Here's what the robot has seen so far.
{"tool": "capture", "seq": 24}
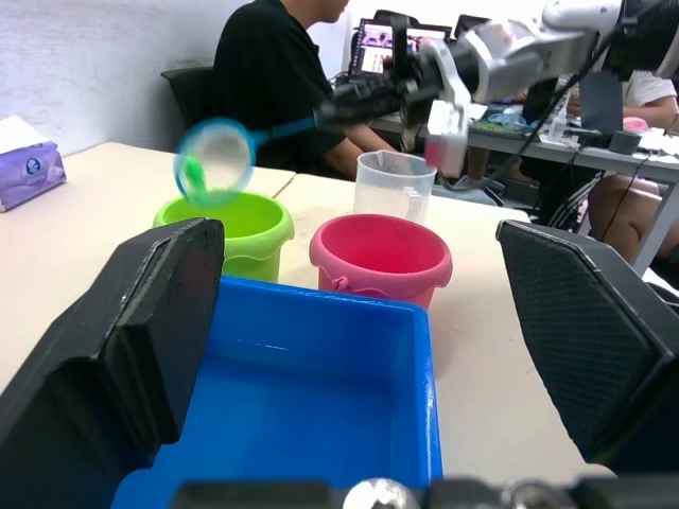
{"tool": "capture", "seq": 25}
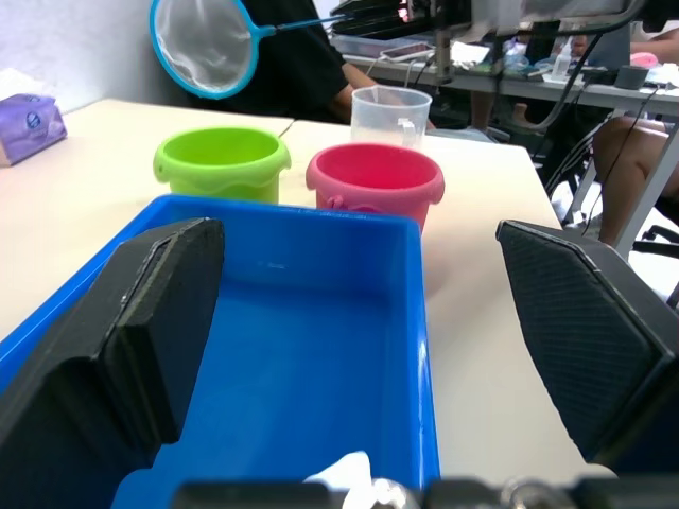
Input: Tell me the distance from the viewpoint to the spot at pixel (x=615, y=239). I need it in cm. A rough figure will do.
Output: 126
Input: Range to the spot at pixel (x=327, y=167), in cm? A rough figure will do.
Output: 40
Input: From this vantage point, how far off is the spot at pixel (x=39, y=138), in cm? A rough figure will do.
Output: 59
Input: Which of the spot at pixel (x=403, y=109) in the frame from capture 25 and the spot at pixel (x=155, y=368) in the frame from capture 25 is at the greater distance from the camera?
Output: spot at pixel (x=403, y=109) in the frame from capture 25
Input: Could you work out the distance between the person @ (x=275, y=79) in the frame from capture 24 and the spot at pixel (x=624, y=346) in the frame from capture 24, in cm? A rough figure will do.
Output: 96
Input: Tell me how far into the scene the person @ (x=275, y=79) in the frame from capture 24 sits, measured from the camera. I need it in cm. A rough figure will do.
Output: 92
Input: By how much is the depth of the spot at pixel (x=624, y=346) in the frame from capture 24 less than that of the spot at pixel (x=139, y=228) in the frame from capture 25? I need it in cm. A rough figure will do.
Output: 23
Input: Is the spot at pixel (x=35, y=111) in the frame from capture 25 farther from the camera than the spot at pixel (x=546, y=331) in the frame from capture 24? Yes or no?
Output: yes
